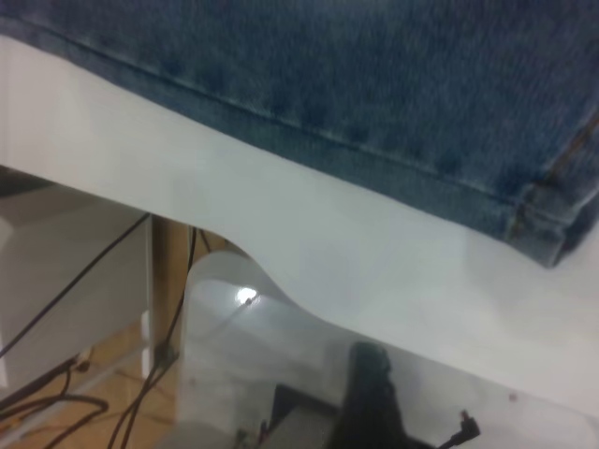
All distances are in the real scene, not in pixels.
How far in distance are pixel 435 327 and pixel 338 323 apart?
0.043 m

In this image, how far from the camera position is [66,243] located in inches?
42.82

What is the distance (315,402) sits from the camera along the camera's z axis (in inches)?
25.97

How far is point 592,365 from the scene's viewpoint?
0.675ft

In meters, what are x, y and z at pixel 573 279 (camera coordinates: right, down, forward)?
(0.097, 0.017, 0.201)

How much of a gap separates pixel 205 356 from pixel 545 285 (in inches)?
22.38

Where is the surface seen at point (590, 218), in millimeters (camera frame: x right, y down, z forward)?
(99, -4, 192)

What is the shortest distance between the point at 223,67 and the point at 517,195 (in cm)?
12.5

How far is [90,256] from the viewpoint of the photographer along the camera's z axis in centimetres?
115.7

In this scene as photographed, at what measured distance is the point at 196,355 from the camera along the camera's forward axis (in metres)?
0.725

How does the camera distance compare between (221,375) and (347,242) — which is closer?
(347,242)

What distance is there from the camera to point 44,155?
30.0 centimetres

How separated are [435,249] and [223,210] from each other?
0.097 metres

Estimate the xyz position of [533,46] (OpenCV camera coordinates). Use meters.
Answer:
(0.077, -0.059, 0.185)

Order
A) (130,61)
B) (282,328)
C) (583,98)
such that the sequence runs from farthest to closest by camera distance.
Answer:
(282,328) > (130,61) > (583,98)

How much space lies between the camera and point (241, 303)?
2.193ft

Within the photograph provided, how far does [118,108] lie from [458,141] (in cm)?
15.8

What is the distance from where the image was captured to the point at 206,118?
243 millimetres

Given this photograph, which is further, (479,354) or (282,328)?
(282,328)

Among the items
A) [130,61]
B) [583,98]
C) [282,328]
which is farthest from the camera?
[282,328]

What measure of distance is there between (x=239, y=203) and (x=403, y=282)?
0.080 metres

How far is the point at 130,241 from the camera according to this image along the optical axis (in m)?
1.246

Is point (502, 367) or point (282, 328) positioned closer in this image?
point (502, 367)
